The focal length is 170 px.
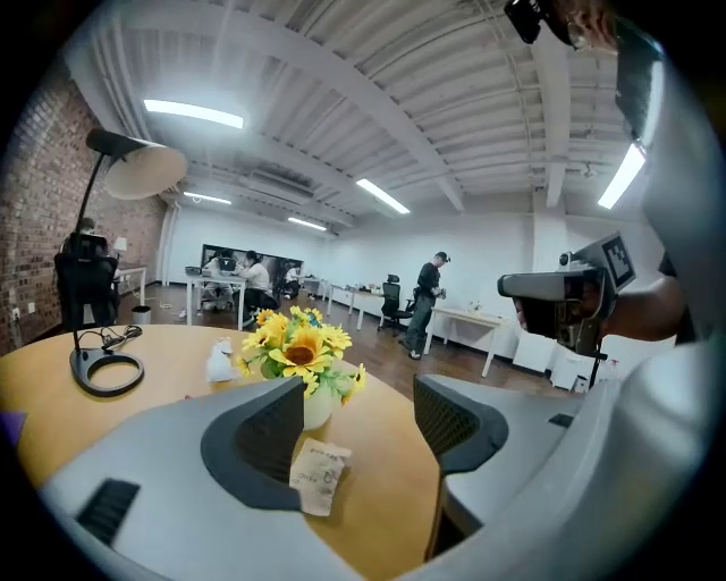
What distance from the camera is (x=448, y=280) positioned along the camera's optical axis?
313.5 cm

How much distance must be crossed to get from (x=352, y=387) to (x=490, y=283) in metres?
3.289

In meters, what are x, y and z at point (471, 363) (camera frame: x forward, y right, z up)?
(2.188, 1.649, -1.088)

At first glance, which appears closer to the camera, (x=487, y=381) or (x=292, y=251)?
(x=487, y=381)

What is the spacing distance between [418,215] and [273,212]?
392.0 centimetres

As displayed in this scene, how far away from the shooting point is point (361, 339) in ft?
8.867

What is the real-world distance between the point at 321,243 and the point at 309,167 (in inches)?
133.74

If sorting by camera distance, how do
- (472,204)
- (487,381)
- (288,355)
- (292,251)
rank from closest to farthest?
1. (288,355)
2. (487,381)
3. (472,204)
4. (292,251)

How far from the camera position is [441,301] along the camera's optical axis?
3.215 meters

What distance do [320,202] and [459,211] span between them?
3.454m

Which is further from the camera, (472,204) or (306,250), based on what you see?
(306,250)

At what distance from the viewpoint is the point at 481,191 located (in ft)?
8.154

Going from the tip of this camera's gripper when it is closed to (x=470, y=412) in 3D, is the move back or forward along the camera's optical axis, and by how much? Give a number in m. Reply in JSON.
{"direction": "back", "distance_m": 0.049}

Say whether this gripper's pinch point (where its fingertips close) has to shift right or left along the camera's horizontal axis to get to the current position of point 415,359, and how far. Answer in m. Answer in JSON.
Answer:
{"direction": "right", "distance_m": 0.748}

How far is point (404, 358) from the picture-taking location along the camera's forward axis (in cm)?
220.3

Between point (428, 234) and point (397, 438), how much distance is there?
3.808 m

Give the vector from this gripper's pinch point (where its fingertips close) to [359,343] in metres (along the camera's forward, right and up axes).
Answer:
(2.427, -0.026, -0.744)

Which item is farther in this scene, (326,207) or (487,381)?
(326,207)

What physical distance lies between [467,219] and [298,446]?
3.761 metres

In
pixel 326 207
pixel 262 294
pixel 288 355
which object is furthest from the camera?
pixel 326 207

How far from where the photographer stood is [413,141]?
5.199ft

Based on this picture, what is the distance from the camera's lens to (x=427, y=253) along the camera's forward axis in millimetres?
3483

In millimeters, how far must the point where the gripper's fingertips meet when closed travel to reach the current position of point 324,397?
159

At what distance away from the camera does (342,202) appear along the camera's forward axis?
4.184 metres

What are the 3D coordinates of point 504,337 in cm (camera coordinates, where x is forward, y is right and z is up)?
(233.9, 241.0, -78.8)

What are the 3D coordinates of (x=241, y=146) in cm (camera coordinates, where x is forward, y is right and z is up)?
(173.0, -170.3, 206.0)

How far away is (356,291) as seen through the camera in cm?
325.0
